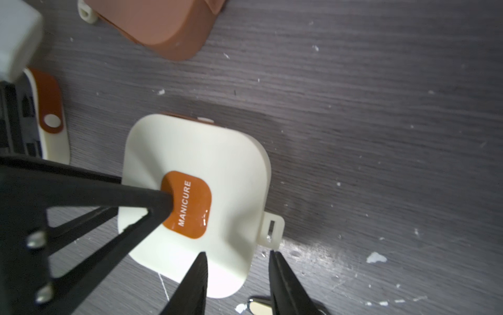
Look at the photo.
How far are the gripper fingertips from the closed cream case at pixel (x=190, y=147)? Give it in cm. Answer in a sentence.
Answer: From the end effector fingertips to the closed cream case at pixel (x=190, y=147) it is 6.9 centimeters.
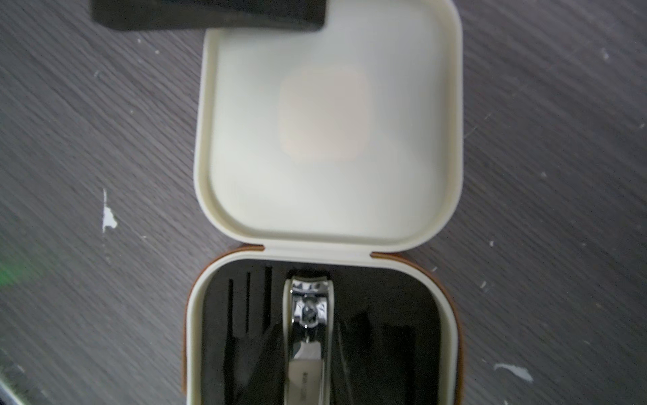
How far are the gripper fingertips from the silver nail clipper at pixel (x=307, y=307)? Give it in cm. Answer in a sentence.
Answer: From the end effector fingertips to the silver nail clipper at pixel (x=307, y=307) it is 2.1 centimeters.
